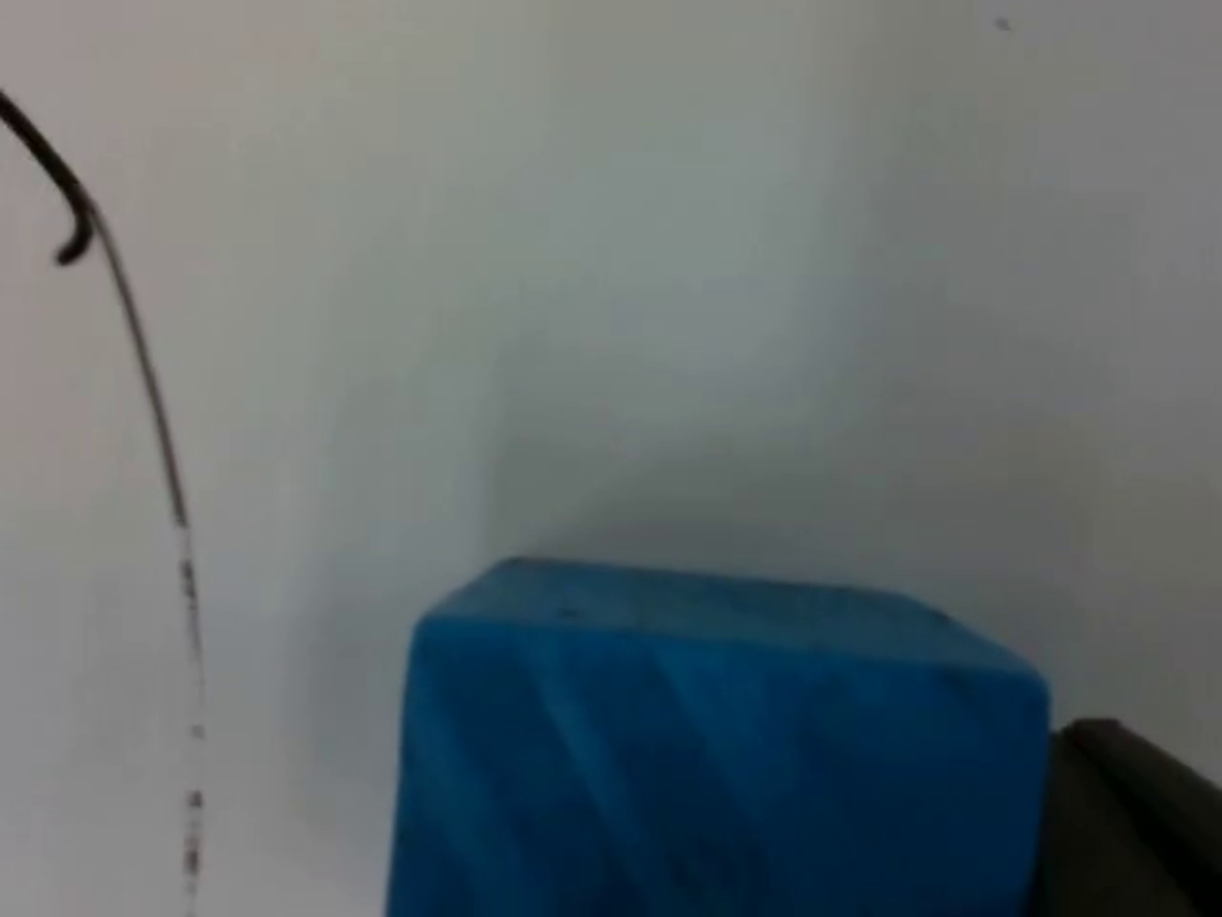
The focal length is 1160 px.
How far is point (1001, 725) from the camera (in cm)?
8.7
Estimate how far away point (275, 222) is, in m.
0.136
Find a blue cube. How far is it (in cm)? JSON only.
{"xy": [716, 747], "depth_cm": 8.8}
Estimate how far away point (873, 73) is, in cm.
13.1
